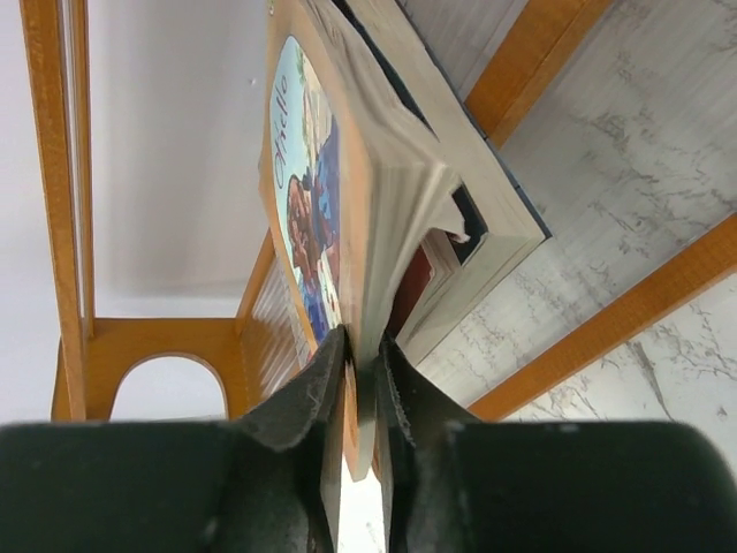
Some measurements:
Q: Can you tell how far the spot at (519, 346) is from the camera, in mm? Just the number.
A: 337
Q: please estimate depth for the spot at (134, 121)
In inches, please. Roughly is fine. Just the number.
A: 12
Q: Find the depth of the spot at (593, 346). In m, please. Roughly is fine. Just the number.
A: 0.26
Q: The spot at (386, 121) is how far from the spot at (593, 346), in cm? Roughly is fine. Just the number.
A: 20
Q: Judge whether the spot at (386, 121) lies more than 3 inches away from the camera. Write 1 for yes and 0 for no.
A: 1
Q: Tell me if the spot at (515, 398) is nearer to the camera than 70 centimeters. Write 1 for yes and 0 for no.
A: 1
